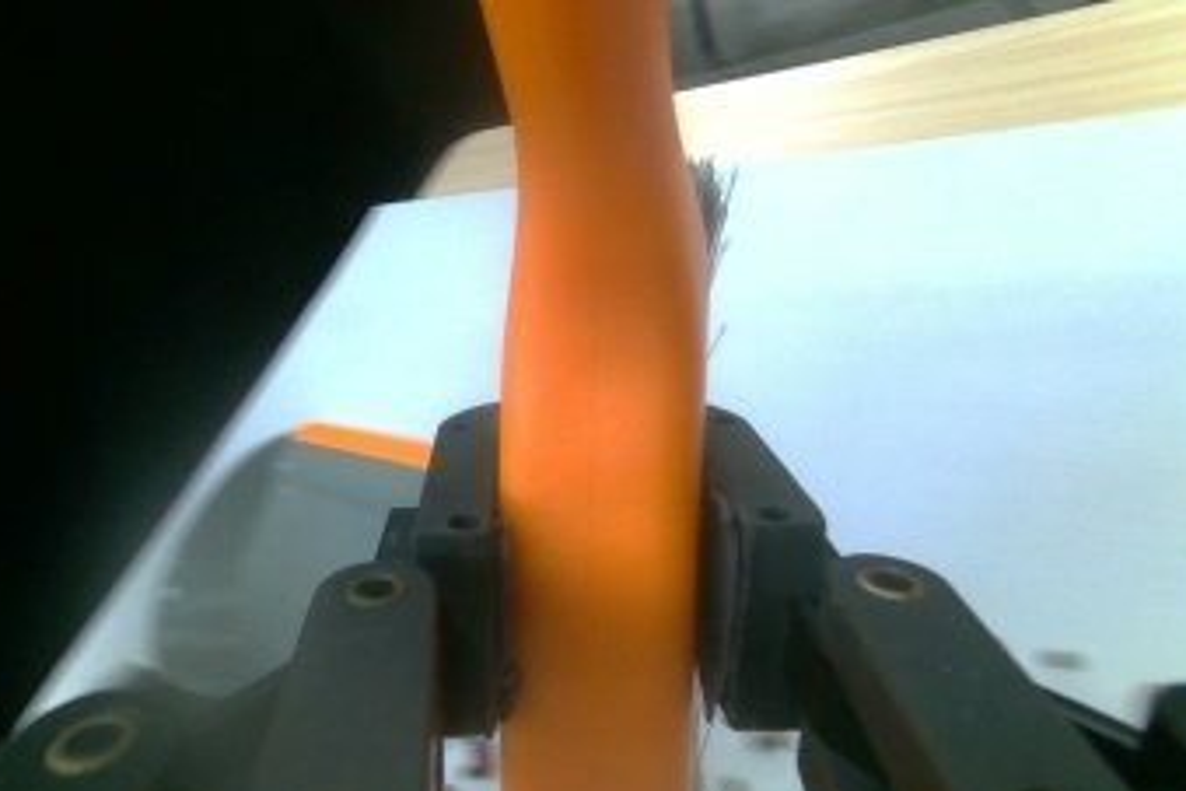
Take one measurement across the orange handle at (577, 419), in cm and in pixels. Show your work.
Real size ≈ 2.2 cm
Opposite edges: (501, 421), (700, 417)
Size in the image = √((700 - 501)² + (421 - 417)²) = 199 px
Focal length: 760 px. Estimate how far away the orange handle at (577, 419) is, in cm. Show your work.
Depth = focal length · real size / size in the image = 760 · 2.2 / 199 = 8.4 cm
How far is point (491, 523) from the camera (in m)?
0.077
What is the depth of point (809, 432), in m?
0.269
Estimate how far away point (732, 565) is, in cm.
7.7
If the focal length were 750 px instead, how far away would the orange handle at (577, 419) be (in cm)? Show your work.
Depth = focal length · real size / size in the image = 750 · 2.2 / 199 = 8.3 cm
